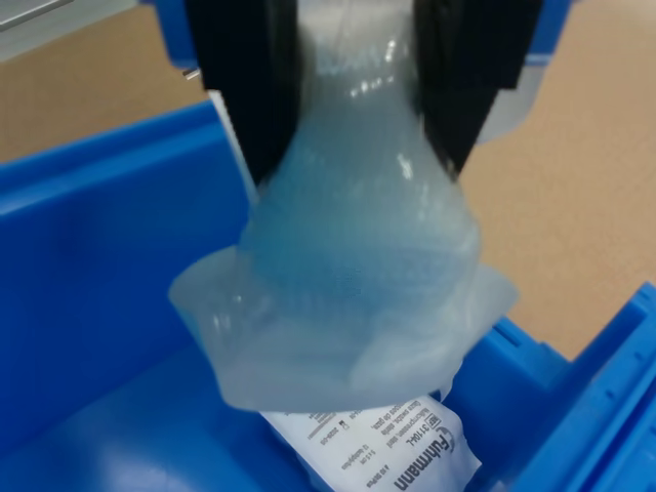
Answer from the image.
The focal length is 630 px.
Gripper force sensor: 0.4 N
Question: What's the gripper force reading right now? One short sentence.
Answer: The gripper force sensor reads 0.4 N.

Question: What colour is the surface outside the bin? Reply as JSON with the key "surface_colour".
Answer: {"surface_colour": "tan"}

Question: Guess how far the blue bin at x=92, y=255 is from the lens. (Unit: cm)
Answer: 21.4 cm

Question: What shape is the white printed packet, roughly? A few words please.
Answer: flat and roughly rectangular

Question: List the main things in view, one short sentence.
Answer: There's a blue plastic bin, a white printed packet, a translucent bluish-white object between dark gripper parts, and a tan surface.

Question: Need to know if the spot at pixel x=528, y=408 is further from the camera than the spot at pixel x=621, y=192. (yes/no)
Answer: no

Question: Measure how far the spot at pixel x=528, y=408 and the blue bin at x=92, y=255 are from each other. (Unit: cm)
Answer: 17.0 cm

